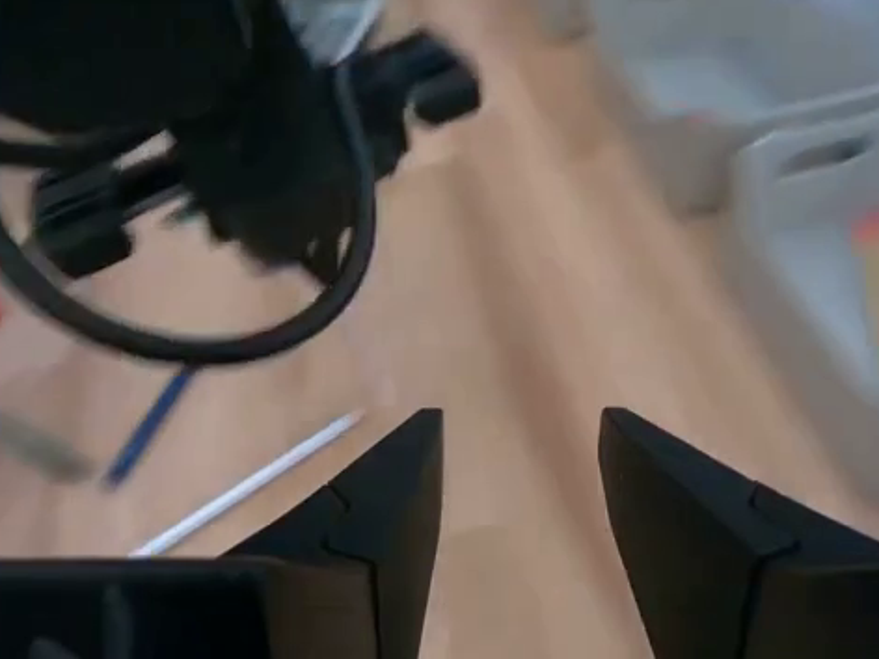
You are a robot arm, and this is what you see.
Q1. To shift a digital zoom from framing the white pencil seen at (190, 525) to framing the yellow stick seen at (874, 229), which horizontal direction must the view pan in the image, right or left?
(a) right
(b) left
A1. a

Q2. To tow the white pencil seen at (190, 525) toward the nearer side edge of the picture, do you pull it left?
(a) yes
(b) no
A2. a

Q3. If I nudge the yellow stick seen at (874, 229) horizontally to decrease its separation from the gripper, does it move left or right?
(a) right
(b) left
A3. b

